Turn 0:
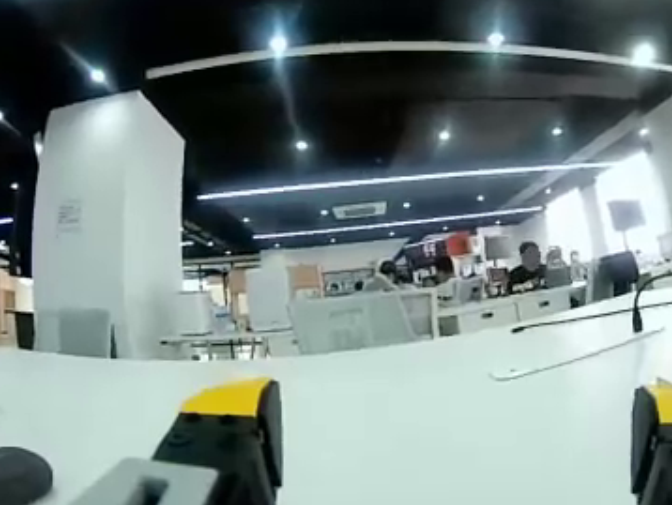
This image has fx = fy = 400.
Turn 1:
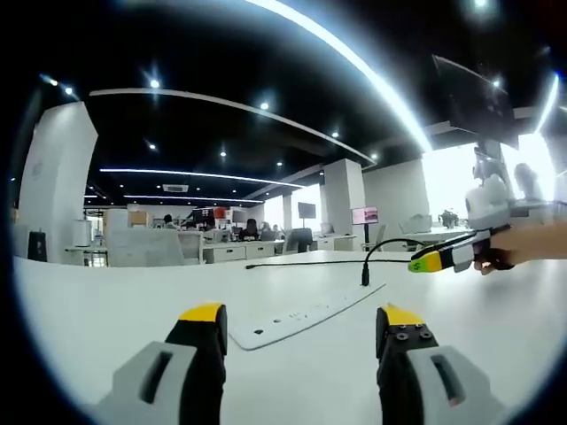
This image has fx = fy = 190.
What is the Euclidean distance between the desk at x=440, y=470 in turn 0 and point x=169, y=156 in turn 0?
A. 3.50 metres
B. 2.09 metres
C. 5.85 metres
A
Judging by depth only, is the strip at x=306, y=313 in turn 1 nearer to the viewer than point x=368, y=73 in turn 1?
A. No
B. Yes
B
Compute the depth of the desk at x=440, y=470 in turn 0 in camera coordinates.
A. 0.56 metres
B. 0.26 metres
B
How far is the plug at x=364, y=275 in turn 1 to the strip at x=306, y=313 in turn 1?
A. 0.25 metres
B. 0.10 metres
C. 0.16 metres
C
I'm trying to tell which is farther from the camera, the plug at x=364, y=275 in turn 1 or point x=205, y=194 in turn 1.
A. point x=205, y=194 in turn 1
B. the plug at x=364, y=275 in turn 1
A
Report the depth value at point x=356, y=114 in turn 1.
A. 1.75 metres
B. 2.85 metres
B
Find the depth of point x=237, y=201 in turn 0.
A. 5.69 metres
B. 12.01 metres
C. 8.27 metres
A
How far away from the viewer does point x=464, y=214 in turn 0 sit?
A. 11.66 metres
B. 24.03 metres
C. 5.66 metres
C
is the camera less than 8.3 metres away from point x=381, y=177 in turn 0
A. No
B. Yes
B
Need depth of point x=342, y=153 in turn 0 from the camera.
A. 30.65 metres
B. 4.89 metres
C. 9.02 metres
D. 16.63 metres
B
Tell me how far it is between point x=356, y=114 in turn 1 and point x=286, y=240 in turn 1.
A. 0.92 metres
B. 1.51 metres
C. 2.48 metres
C
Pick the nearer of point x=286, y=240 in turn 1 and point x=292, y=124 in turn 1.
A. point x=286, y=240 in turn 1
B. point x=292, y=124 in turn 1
A
